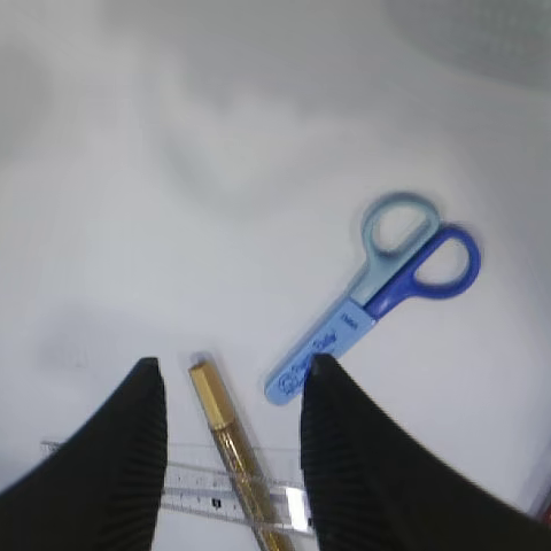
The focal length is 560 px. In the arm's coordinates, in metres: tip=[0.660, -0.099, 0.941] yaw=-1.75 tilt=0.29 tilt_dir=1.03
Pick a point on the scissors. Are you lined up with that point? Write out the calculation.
Scissors: at (387, 281)
Spot straight below the gripper: (311, 210)
Gap right in the picture ~ 0.037 m
Gap up in the picture ~ -0.029 m
Picture right, in the arm's axes = (cos(yaw), sin(yaw)) = (cos(-1.75), sin(-1.75)) = (-0.178, -0.984)
Picture up, in the arm's axes = (-sin(yaw), cos(yaw)) = (0.984, -0.178)
Move = gap right * picture right + gap up * picture up = 0.037 * (-0.178, -0.984) + (-0.029) * (0.984, -0.178) = (-0.035, -0.031) m
Goal = tip + move = (0.660, -0.099) + (-0.035, -0.031) = (0.625, -0.130) m
Distance to move = sqrt((-0.035)**2 + (-0.031)**2) = 0.047 m
Lined up (within 0.02 m)? 0.047 >= 0.02, so no
